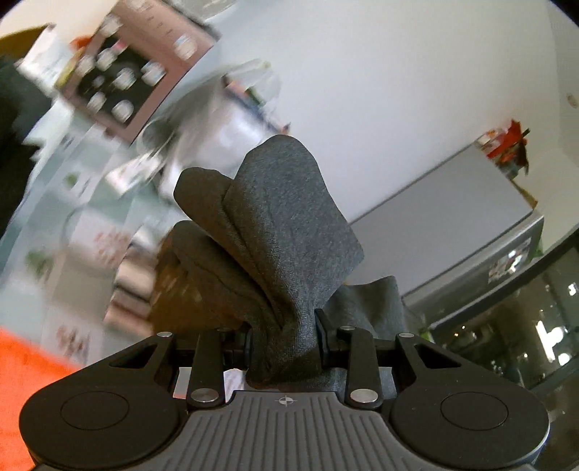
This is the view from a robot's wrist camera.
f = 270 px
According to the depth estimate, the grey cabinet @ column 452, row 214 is 1023 mm from the camera.
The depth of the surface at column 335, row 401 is 60 mm.
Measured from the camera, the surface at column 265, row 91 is 686 mm away.
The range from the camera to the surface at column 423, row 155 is 1097 mm.
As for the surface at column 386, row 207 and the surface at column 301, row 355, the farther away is the surface at column 386, row 207.
